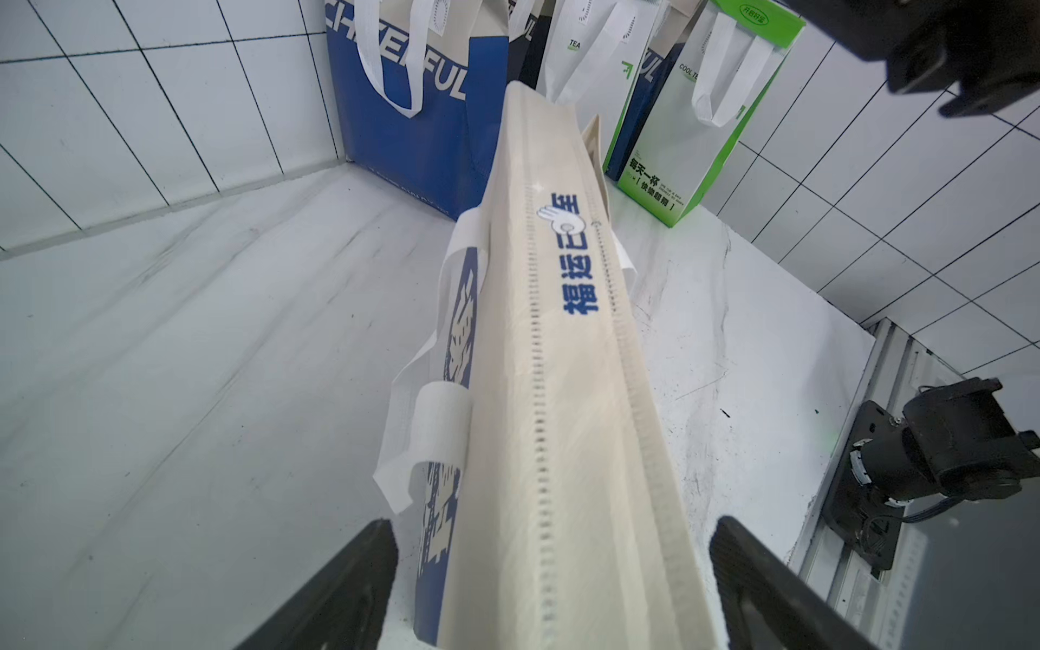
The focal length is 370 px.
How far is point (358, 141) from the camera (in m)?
0.477
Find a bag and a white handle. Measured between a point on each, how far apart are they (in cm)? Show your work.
Bag: pixel (742, 37), depth ≈ 44.0 cm
White handle: pixel (363, 25), depth ≈ 38.5 cm
Offset across the image ≈ 43.1 cm
Depth offset = 44.0 − 38.5 = 5.5 cm
Distance = √(offset across the image² + depth offset²) = √(43.1² + 5.5²) = 43.4 cm
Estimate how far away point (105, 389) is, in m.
0.296
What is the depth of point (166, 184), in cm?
41.9
